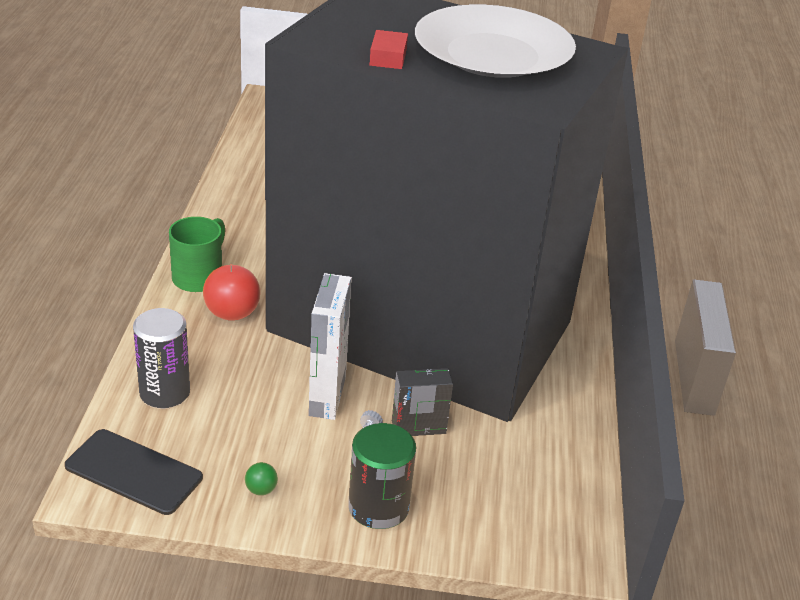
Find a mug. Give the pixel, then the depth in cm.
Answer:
(195,257), 161.9 cm

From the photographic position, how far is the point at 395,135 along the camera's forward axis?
1.32 metres

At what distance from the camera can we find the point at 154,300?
163.5cm

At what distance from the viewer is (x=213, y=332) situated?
158.7cm

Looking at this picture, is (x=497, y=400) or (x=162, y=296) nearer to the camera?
(x=497, y=400)

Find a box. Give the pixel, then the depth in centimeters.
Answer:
[329, 345], 138.8 centimeters

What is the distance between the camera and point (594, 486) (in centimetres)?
140.4

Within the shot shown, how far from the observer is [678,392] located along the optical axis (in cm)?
281.0

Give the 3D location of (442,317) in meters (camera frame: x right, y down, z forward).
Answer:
(0.055, 0.023, 1.436)

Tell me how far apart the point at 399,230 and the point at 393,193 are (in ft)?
0.17

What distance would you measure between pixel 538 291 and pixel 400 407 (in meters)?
0.23

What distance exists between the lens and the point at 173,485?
4.410 feet

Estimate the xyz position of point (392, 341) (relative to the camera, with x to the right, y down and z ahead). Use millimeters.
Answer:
(-10, 56, 1499)

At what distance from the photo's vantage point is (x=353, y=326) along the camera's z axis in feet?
4.97

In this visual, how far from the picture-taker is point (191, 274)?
163.7 cm

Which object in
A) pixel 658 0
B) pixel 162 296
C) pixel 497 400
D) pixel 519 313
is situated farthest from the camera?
pixel 658 0

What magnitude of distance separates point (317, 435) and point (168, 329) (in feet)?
0.77

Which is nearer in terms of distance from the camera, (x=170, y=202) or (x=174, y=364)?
(x=174, y=364)

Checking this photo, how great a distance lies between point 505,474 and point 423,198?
14.32 inches
